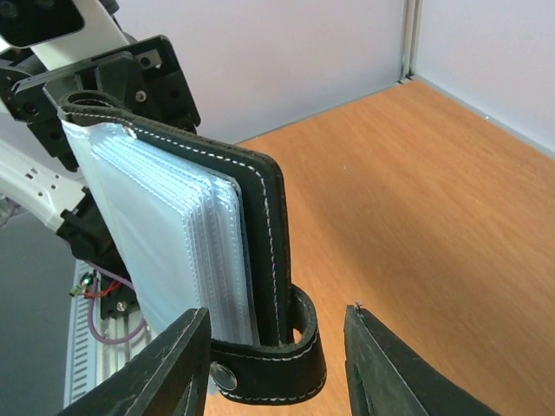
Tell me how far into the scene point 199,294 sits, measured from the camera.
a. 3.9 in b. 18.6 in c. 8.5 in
a
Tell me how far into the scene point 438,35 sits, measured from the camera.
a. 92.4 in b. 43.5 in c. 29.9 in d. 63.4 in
c
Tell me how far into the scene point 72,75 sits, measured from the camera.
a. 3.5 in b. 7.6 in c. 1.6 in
b
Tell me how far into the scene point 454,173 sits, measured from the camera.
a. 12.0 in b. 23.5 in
b
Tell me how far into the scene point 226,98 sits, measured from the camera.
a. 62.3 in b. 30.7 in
b
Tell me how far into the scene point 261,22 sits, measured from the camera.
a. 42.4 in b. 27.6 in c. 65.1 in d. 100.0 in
b
